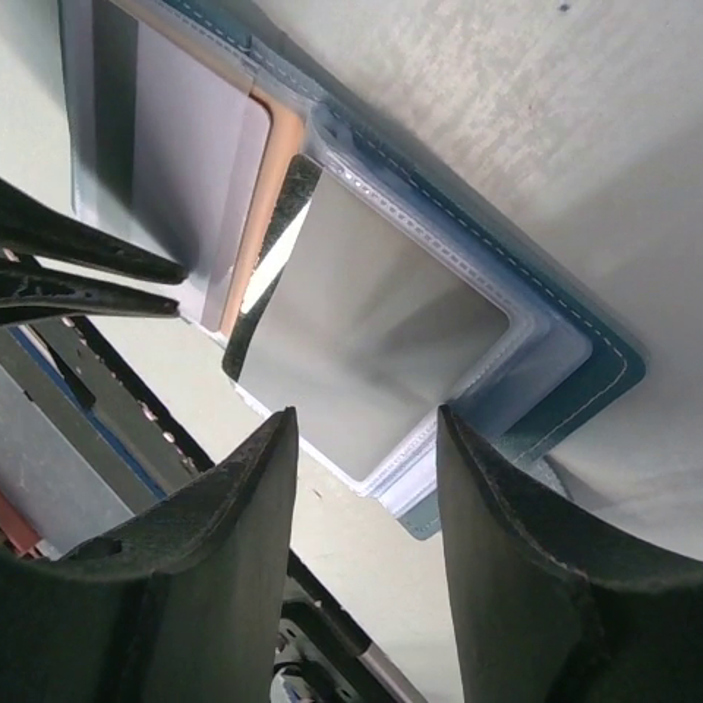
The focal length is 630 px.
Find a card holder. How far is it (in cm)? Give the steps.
Pixel: (387, 308)
Endpoints: (63, 34), (542, 456)
Apparent size = √((542 - 63)² + (456 - 34)²) = 638 px
Real size ≈ 14.8 cm
Distance from the camera = focal length × real size / apparent size = 630 × 14.8 / 638 = 14.6 cm
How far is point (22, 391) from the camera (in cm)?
36.7
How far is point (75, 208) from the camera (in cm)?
20.5
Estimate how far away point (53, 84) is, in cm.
18.2
